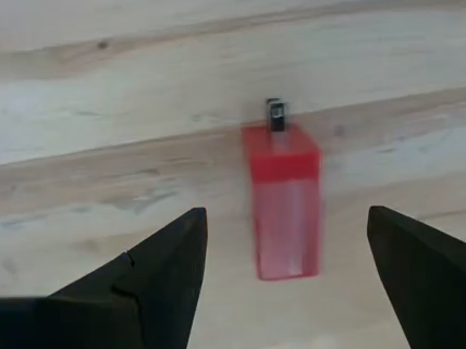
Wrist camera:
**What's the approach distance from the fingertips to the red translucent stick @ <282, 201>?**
0.9 inches.

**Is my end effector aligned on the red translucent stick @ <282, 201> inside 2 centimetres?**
Yes.

